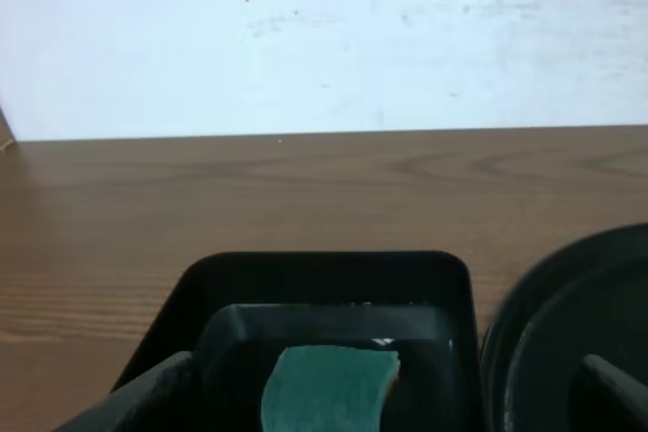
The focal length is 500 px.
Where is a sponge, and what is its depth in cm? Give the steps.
Location: (327, 386)
Edge pixels: (262, 412), (379, 412)
Apparent size = 379 - 262 = 117 px
Actual size ≈ 5.9 cm
Distance = focal length × actual size / apparent size = 500 × 5.9 / 117 = 25.2 cm
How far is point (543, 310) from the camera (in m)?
0.33
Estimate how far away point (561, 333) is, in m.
0.31
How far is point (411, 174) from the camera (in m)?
0.52
